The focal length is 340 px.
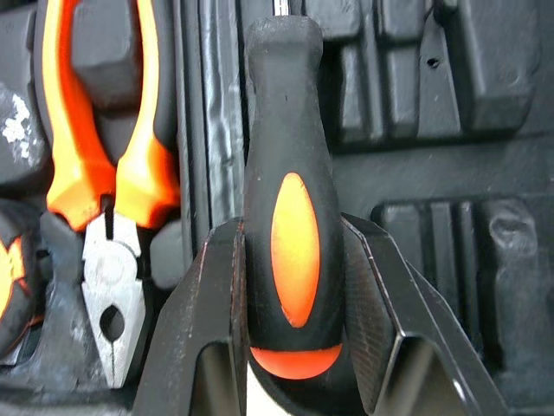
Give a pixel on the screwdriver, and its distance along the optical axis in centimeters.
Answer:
(293, 217), 7.5 centimeters

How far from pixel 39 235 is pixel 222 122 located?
0.273ft

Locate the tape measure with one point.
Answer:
[10,261]

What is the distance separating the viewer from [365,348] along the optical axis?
0.07 metres

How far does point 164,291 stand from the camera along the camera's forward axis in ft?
0.39

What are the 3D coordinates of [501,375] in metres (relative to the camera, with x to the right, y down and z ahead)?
(0.064, 0.048, 0.095)

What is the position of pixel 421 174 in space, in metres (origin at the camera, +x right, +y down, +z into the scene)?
(0.048, -0.011, 0.111)

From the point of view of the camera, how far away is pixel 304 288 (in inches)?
2.88

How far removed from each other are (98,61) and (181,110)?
4.1 centimetres

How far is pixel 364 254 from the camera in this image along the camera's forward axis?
0.227 feet

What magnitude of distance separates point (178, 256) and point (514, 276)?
103mm

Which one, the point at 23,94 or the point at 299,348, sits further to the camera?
the point at 23,94

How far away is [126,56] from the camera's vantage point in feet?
0.39

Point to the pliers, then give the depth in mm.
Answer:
(61, 130), 119 mm

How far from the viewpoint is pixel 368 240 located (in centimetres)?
7.2

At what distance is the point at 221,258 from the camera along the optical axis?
0.07m

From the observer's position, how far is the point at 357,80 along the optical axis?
0.353ft

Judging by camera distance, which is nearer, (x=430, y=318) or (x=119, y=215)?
(x=430, y=318)

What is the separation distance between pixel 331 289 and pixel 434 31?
0.09 meters

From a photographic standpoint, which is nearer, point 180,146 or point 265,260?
point 265,260
